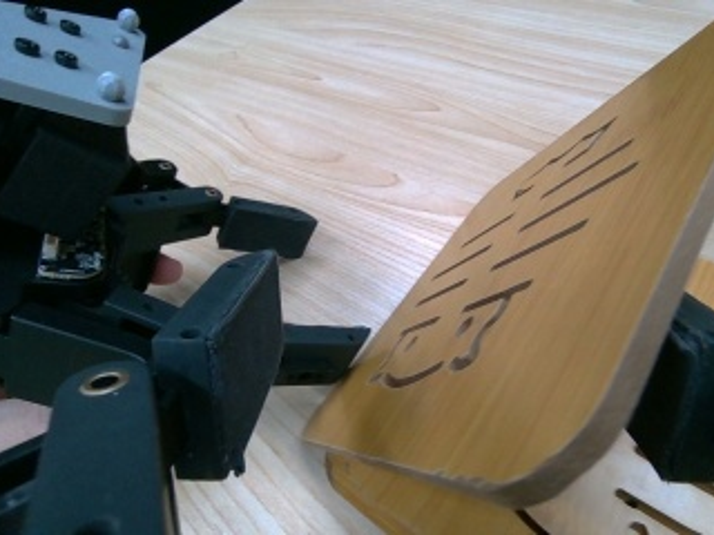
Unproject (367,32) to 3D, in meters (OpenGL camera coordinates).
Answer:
(0.008, 0.179, -0.368)

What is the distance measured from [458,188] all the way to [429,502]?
14.9cm

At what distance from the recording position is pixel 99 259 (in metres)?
0.141

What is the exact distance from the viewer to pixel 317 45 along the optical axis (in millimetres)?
371

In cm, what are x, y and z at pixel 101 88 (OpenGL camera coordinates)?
(-5.3, 3.8, -10.4)

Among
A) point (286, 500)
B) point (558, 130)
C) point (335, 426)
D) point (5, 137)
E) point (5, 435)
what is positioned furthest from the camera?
point (558, 130)

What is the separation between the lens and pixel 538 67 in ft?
0.955

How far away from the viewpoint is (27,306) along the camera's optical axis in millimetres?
124

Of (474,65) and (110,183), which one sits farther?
(474,65)

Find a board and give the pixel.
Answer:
(572, 268)

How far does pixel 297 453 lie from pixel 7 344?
9.5cm

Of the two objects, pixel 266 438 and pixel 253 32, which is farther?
pixel 253 32

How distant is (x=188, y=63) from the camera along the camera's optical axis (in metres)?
0.401

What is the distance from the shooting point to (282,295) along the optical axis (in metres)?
0.224

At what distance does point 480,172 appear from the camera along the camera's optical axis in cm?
24.5

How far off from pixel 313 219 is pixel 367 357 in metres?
0.077

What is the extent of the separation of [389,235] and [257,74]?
203 millimetres

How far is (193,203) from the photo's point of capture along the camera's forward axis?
7.63 inches
